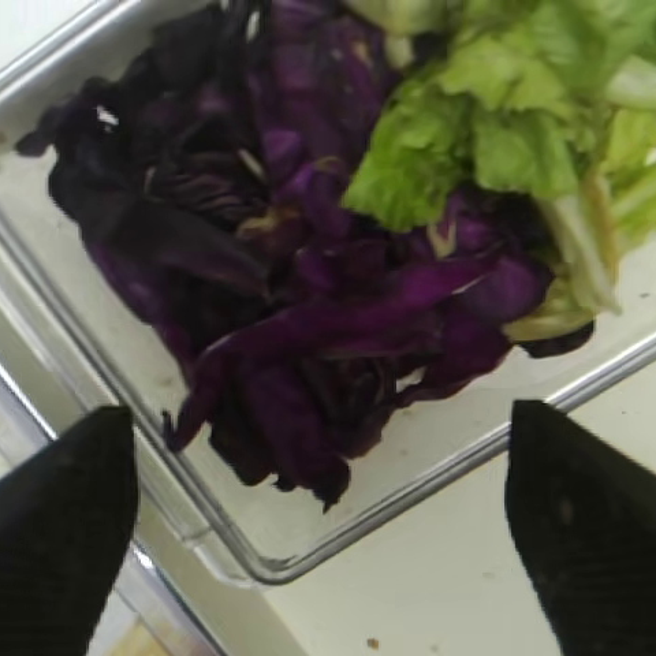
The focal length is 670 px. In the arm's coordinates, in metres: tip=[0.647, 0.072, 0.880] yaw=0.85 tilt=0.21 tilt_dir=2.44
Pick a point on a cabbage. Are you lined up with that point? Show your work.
Cabbage: at (301, 313)
Spot straight below the gripper: (320, 365)
Offset right in the image ~ -0.005 m
Offset up in the image ~ 0.016 m
Image right, in the arm's axes = (cos(yaw), sin(yaw)) = (cos(0.85), sin(0.85)) = (0.660, 0.751)
Image up, in the arm's axes = (-sin(yaw), cos(yaw)) = (-0.751, 0.660)
Move = offset right * image right + offset up * image up = -0.005 * (0.660, 0.751) + 0.016 * (-0.751, 0.660) = (-0.015, 0.007) m
Target = tip + move = (0.647, 0.072) + (-0.015, 0.007) = (0.632, 0.079) m
Distance to move = sqrt((-0.015)**2 + 0.007**2) = 0.017 m
Lined up (within 0.02 m)? 0.017 < 0.02, so yes
